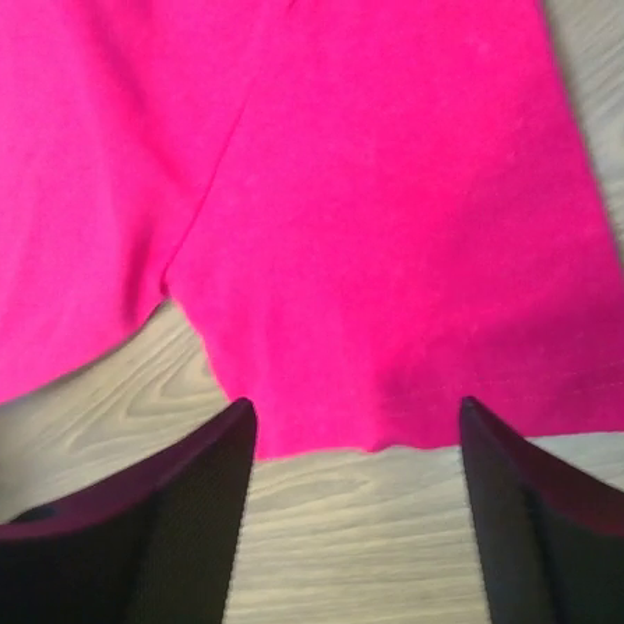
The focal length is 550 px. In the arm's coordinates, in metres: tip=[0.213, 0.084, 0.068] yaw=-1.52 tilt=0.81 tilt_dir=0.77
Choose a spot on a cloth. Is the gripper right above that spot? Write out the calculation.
Cloth: pixel (352, 182)
Where the gripper would land: (448, 356)
Offset right in the picture ≈ -0.039 m
Offset up in the picture ≈ 0.058 m
Picture right, in the arm's axes = (cos(yaw), sin(yaw)) = (cos(-1.52), sin(-1.52)) = (0.051, -0.999)
Picture up, in the arm's axes = (-sin(yaw), cos(yaw)) = (0.999, 0.051)
Move = offset right × picture right + offset up × picture up = -0.039 × (0.051, -0.999) + 0.058 × (0.999, 0.051) = (0.056, 0.042) m
New position = tip + move = (0.213, 0.084) + (0.056, 0.042) = (0.269, 0.126) m
Distance to move = √(0.056² + 0.042²) = 0.070 m
Lined up (within 0.02 m)? 0.070 ≥ 0.02, so no
